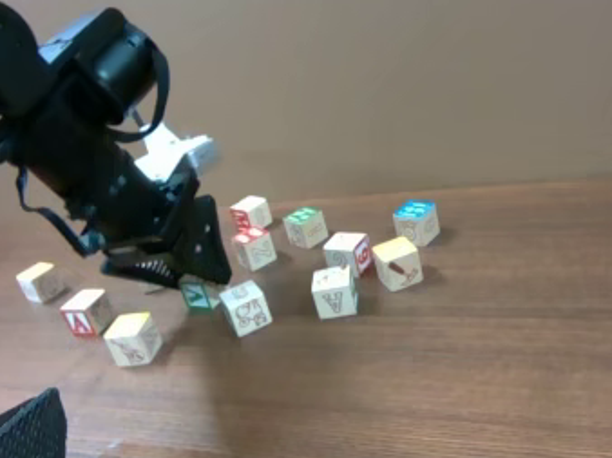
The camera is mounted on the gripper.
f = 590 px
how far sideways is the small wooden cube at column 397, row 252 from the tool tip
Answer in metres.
Best guess: 0.036 metres right.
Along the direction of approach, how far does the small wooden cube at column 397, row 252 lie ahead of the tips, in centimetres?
34.3 centimetres forward.
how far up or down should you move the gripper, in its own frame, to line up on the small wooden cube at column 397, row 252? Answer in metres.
It's 0.154 metres down in the gripper's frame.
